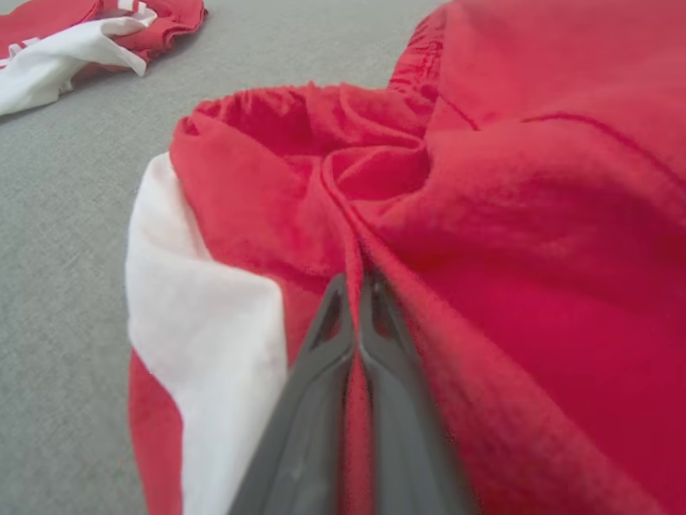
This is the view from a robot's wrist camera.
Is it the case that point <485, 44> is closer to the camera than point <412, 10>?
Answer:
Yes
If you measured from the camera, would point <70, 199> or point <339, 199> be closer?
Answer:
Point <339, 199>
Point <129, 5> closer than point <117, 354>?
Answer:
No
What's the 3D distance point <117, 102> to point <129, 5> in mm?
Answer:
Roughly 79 mm
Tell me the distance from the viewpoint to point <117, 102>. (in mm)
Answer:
Roughly 245 mm
